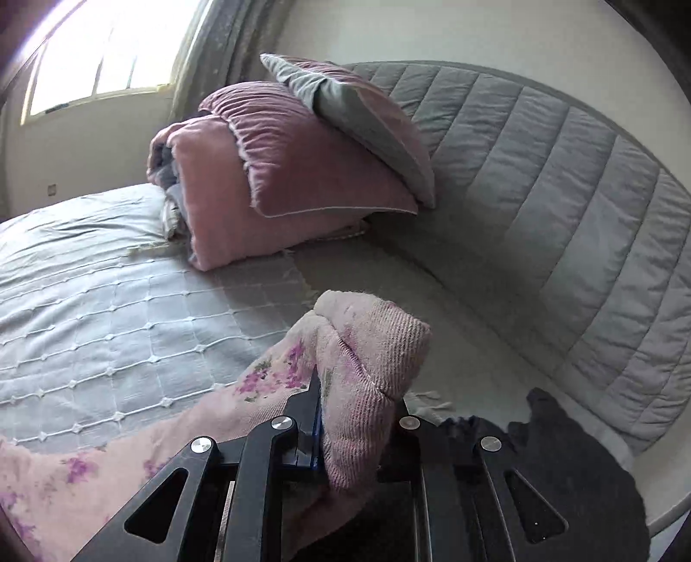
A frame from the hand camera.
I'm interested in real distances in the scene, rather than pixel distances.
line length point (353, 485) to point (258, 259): 56 cm.
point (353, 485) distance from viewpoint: 6 cm.
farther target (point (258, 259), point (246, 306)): Point (258, 259).
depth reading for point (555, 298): 47 cm.
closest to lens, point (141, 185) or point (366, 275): Point (366, 275).
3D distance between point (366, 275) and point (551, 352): 49 cm.
